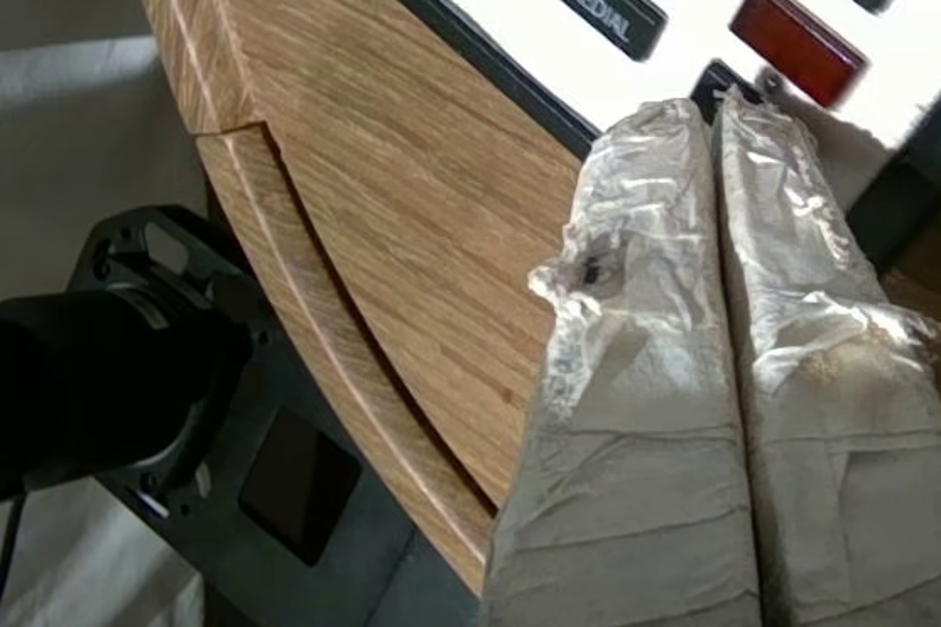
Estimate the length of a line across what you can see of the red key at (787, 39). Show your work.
Actual size ~ 1.5 cm
Opposite edges: (743, 4), (849, 89)
Size in the image = sqrt((849 - 743)**2 + (89 - 4)**2) = 136 px
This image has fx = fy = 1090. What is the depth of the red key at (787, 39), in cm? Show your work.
Distance = focal length * actual size / size in the image = 1090 * 1.5 / 136 = 12.0 cm
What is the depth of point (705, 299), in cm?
9.4
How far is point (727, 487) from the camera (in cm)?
7.8
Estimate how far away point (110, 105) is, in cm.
63.8
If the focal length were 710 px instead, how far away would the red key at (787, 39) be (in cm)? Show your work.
Distance = focal length * actual size / size in the image = 710 * 1.5 / 136 = 7.8 cm
